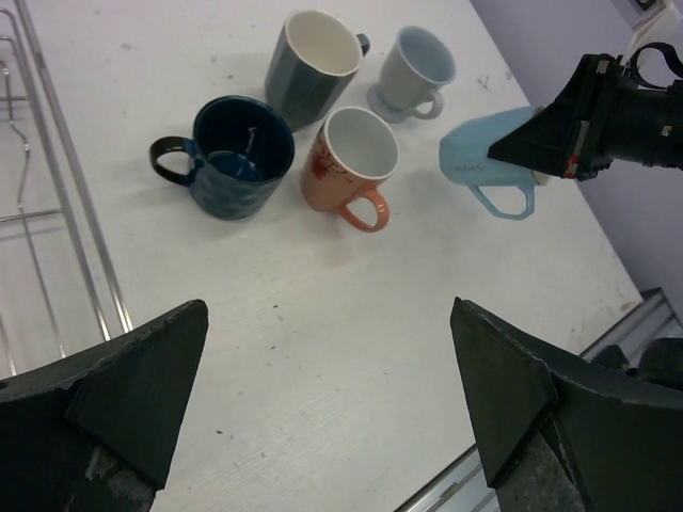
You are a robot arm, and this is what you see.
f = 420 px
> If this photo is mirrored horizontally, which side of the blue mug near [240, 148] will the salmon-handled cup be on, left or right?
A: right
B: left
B
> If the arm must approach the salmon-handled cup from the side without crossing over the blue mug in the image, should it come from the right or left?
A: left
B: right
B
